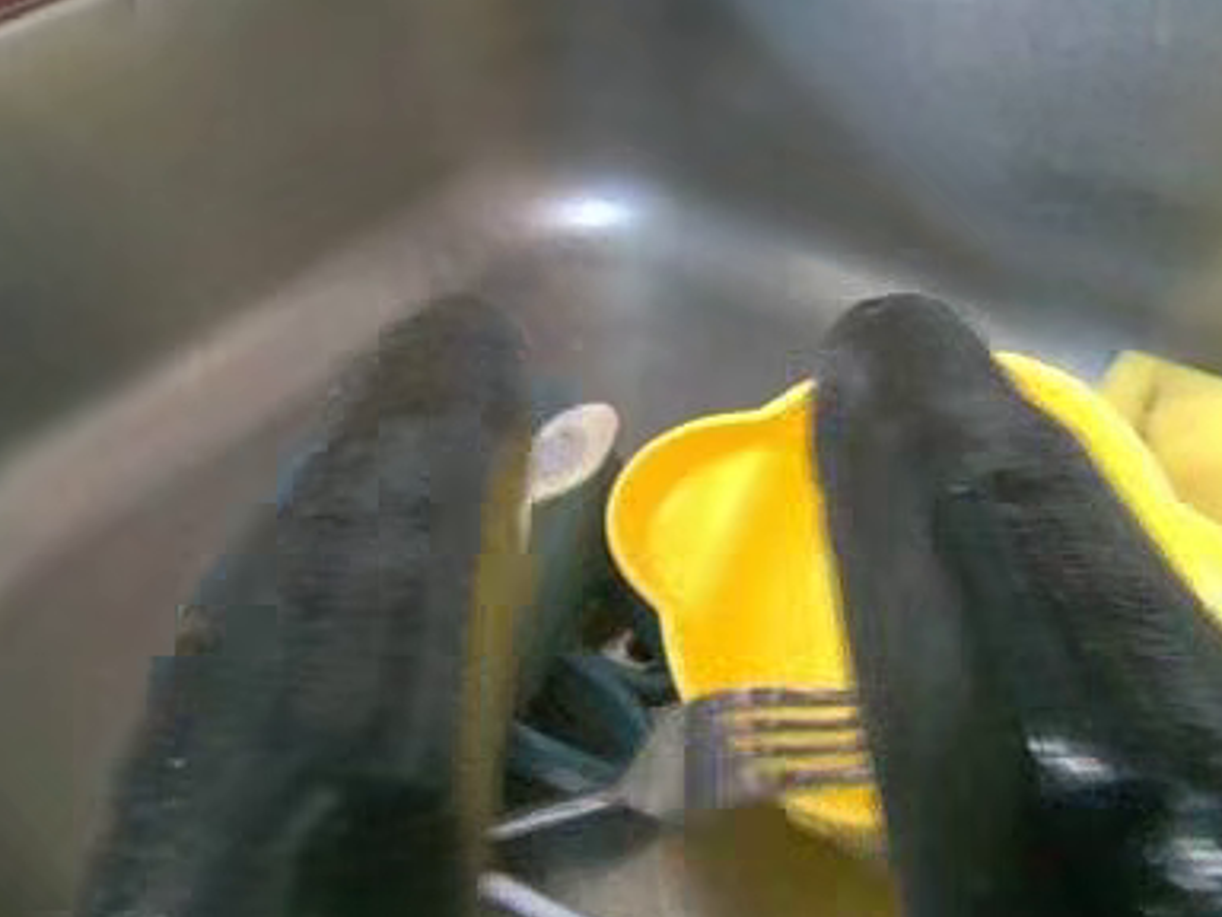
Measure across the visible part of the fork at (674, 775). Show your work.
True size ≈ 2.2 cm
Edge pixels: (662, 711), (684, 820)
Size in the image = √((684 − 662)² + (820 − 711)²) = 111 px
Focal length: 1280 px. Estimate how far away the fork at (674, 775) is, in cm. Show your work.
Distance from the camera = focal length × true size / size in the image = 1280 × 2.2 / 111 = 25.4 cm
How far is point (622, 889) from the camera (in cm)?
27.7
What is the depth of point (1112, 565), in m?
0.065
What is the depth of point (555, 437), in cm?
31.3
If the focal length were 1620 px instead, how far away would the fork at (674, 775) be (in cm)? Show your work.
Distance from the camera = focal length × true size / size in the image = 1620 × 2.2 / 111 = 32.1 cm
